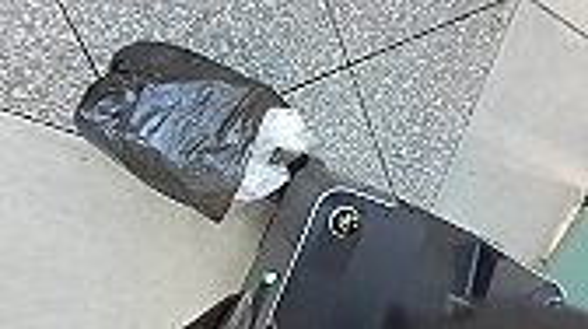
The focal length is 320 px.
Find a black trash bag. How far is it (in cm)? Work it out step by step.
Location: (169, 113)
Endpoints: (104, 77), (247, 158)
Size in pixels = √((247 - 104)² + (158 - 77)²) = 164 px
True size ≈ 27.3 cm
Depth = focal length × true size / size in pixels = 320 × 27.3 / 164 = 53.3 cm
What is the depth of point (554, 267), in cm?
106.4
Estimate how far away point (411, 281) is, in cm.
62.7
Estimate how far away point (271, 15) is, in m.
0.756
